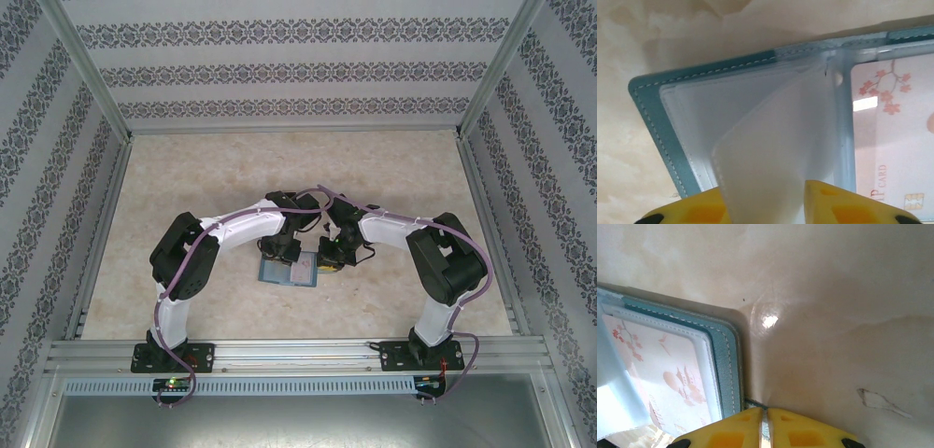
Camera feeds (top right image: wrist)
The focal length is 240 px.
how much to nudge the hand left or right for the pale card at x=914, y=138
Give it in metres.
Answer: right 0.058
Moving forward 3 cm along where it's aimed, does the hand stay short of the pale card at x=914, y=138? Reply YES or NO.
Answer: NO
